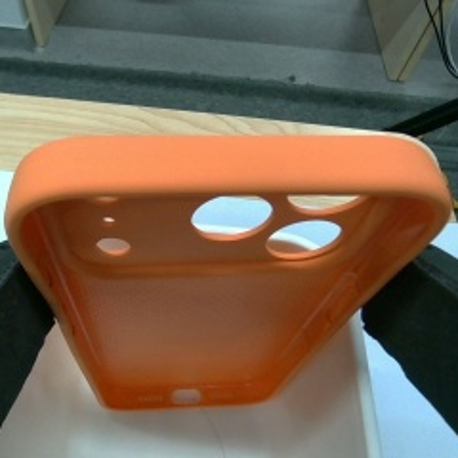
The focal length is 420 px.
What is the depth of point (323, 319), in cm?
10.1
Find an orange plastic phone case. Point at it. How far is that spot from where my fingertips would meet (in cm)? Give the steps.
Where the fingertips would meet: at (203, 252), depth ≈ 11.2 cm
Orange plastic phone case: at (197, 310), depth ≈ 9.9 cm
Ahead = object depth - fingertip depth = 9.9 - 11.2 = -1.3 cm
Right of the fingertips ≈ -0.3 cm
Down from the fingertips ≈ 1.3 cm
Distance = √(ahead² + right² + down²) = √((-1.3)² + (-0.3)² + 1.3²) = 1.9 cm
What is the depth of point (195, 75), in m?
1.327
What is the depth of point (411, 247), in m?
0.069
